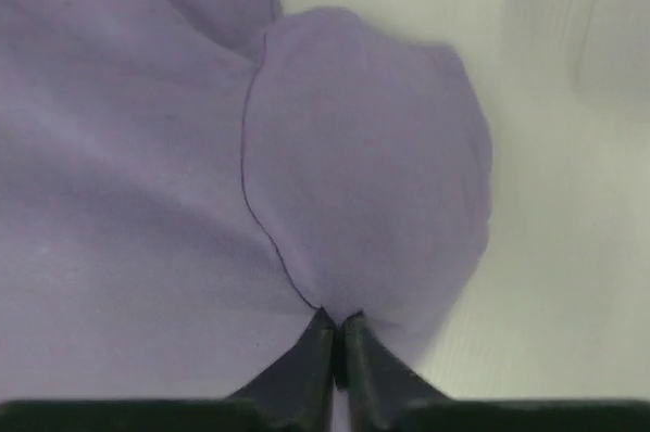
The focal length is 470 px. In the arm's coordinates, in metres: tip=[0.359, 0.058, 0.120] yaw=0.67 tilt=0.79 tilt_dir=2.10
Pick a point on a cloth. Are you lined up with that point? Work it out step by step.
Cloth: at (188, 168)
Going straight down, the gripper lands at: (316, 273)
Offset right in the picture ~ -0.062 m
Offset up in the picture ~ 0.053 m
Picture right, in the arm's axes = (cos(yaw), sin(yaw)) = (cos(0.67), sin(0.67)) = (0.784, 0.621)
Picture up, in the arm's axes = (-sin(yaw), cos(yaw)) = (-0.621, 0.784)
Move = offset right * picture right + offset up * picture up = -0.062 * (0.784, 0.621) + 0.053 * (-0.621, 0.784) = (-0.082, 0.003) m
New position = tip + move = (0.359, 0.058) + (-0.082, 0.003) = (0.277, 0.061) m
Length of the move = sqrt((-0.082)**2 + 0.003**2) = 0.082 m
Lined up (within 0.02 m)? 0.082 >= 0.02, so no
